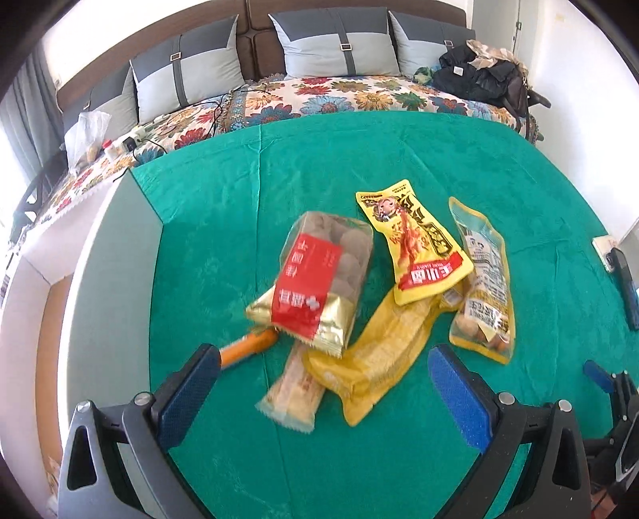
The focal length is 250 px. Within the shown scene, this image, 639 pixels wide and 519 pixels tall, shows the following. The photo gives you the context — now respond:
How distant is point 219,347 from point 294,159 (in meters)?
0.28

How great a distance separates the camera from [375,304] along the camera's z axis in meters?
0.21

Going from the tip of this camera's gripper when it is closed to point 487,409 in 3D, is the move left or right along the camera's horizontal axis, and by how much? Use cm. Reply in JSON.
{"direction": "right", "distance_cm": 5.2}

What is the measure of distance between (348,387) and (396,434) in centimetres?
5.8

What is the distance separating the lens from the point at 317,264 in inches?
6.50

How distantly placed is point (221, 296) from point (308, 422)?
0.458 feet

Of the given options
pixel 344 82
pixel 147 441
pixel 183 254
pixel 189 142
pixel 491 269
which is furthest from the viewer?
pixel 344 82

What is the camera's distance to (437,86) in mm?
768

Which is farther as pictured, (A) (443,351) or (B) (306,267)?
(B) (306,267)

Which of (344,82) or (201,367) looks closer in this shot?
(201,367)

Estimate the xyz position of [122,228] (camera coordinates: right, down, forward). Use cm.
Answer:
(-20.0, -4.5, 18.2)

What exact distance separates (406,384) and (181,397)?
16.1 cm

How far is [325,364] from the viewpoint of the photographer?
16.1 cm

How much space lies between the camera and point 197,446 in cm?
14.7

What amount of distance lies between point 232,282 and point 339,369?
0.435 ft

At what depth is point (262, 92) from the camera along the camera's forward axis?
750 mm

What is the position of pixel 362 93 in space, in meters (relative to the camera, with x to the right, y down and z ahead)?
(0.137, -0.638, 0.687)

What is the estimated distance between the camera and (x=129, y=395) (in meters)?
0.14

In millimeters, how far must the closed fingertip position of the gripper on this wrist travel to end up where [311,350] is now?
41

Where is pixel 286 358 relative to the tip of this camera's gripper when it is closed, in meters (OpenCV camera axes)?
(-0.029, 0.032, 0.057)

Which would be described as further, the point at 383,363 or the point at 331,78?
the point at 331,78

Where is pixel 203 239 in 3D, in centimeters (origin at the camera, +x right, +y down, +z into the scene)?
(-13.8, -4.0, 25.9)

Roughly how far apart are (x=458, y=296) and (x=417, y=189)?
0.542 feet

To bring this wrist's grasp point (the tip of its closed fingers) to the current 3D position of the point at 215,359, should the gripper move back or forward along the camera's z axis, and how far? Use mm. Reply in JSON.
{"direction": "back", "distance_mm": 27}

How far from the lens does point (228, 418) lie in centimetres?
16.2

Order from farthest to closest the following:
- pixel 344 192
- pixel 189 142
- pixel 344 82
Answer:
1. pixel 344 82
2. pixel 189 142
3. pixel 344 192

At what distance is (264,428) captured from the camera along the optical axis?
0.16m
